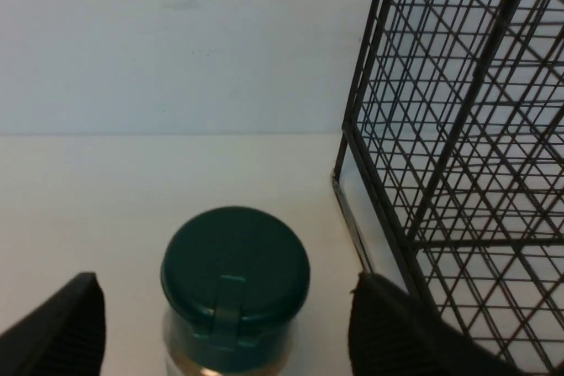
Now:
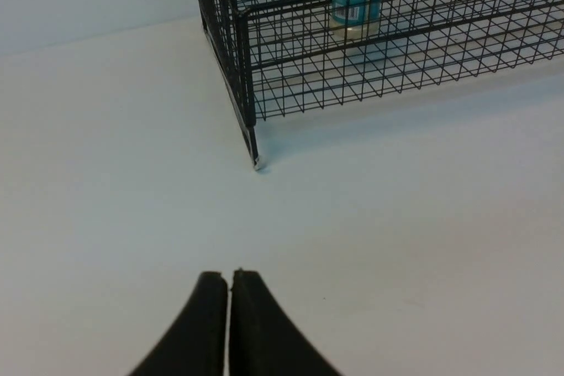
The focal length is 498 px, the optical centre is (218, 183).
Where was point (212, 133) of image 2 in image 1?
out of view
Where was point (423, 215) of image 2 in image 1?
out of view
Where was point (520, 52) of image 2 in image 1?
out of view
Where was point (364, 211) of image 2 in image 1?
out of view
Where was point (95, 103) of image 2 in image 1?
[122, 314]
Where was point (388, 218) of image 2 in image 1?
out of view
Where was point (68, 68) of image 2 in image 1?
[87, 199]
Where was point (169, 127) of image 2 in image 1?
out of view
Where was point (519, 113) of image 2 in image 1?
out of view
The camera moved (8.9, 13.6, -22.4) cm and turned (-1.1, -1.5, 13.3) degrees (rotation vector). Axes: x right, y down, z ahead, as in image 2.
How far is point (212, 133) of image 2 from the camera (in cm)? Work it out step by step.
Match in image 1: out of view, so can't triangulate
Depth ≈ 40.1 cm
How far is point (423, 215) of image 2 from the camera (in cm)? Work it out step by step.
Match in image 1: out of view, so can't triangulate
Depth ≈ 31.4 cm
